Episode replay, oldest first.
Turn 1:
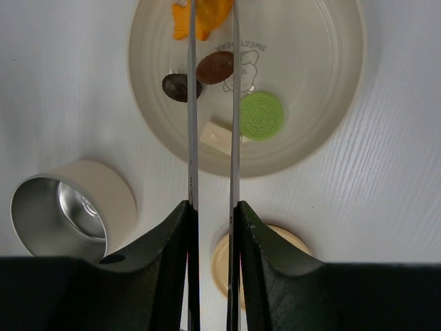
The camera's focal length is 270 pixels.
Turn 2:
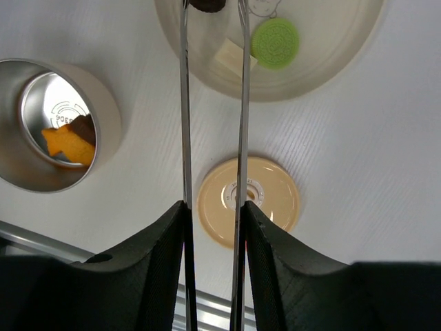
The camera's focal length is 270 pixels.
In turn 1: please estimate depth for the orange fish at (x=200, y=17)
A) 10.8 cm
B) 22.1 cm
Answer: B
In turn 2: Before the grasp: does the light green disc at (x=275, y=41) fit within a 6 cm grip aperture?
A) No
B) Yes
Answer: B
